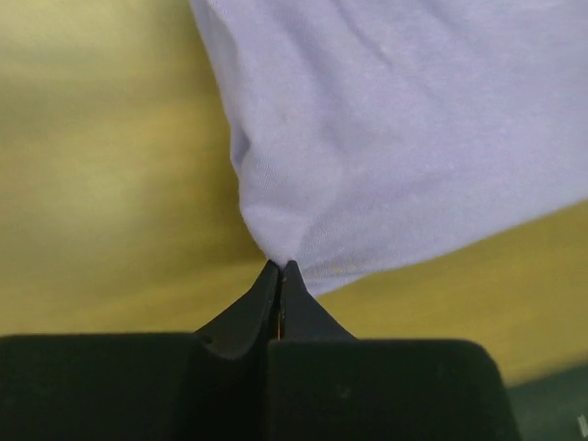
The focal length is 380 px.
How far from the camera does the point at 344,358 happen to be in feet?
0.108

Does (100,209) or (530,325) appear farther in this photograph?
(530,325)

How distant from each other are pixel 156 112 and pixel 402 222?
118mm

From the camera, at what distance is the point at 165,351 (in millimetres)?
34

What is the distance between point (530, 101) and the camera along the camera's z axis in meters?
0.184

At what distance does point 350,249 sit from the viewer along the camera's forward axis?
17.4 cm

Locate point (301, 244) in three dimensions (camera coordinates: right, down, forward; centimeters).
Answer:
(0.3, 1.0, 16.4)

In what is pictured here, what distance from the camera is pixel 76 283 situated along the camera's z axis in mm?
166

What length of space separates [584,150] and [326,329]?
198 millimetres

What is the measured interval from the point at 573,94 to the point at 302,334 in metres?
0.197

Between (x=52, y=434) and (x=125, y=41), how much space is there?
0.438 ft

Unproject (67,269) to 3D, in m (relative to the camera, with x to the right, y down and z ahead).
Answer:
(-0.097, 0.021, 0.162)

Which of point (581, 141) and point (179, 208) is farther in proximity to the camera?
point (581, 141)

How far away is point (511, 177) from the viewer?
192mm

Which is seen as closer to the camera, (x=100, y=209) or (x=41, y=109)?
(x=41, y=109)

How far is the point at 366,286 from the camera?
0.204 metres

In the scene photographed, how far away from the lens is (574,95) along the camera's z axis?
0.188 m

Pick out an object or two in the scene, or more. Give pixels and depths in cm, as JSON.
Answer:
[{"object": "cloth", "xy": [390, 130], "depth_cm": 16.9}]
